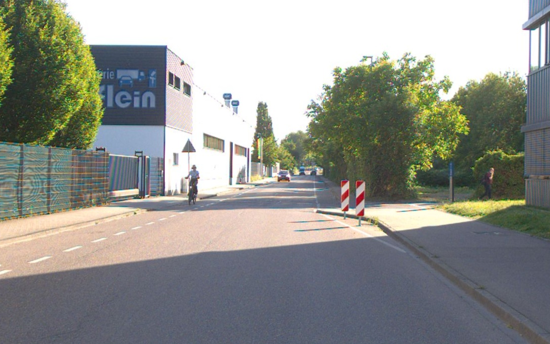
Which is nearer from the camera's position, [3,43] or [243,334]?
[243,334]

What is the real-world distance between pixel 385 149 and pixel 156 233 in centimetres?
2849

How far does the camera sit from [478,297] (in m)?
10.4

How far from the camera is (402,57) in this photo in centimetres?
5087

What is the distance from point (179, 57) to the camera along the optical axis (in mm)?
50868

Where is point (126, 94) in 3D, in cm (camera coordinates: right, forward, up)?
(-850, 4683, 422)

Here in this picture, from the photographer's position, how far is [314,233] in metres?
20.6

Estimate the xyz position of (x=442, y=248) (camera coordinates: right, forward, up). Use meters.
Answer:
(3.33, 16.12, -1.45)

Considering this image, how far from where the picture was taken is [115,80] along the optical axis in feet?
154

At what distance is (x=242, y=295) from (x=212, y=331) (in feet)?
7.58

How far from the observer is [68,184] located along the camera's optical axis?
28.3 meters

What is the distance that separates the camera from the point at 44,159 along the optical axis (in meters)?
25.7

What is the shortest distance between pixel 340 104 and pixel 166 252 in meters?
35.3

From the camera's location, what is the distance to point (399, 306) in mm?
9613

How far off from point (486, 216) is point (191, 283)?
16.4m

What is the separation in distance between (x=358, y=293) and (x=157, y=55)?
3776cm

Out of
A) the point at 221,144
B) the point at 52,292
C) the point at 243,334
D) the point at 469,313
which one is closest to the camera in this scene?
the point at 243,334

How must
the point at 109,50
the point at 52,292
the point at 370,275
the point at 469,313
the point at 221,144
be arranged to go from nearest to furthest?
the point at 469,313 < the point at 52,292 < the point at 370,275 < the point at 109,50 < the point at 221,144

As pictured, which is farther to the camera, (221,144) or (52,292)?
(221,144)

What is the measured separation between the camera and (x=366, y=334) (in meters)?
7.89

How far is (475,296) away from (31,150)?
56.7 ft

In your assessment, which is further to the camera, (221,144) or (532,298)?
(221,144)

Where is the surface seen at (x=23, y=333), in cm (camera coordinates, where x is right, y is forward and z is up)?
(-241, 787, -147)
